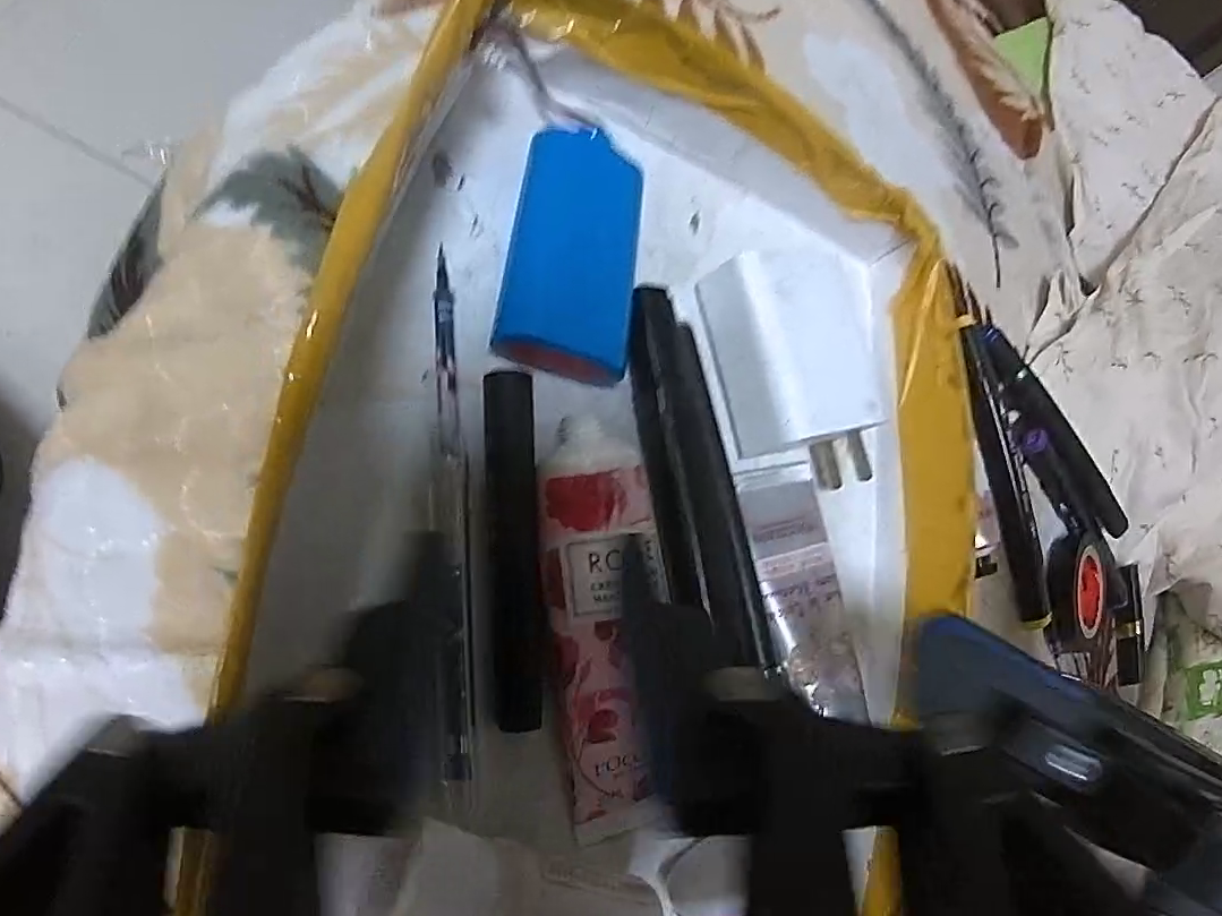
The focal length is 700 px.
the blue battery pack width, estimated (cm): 3.3
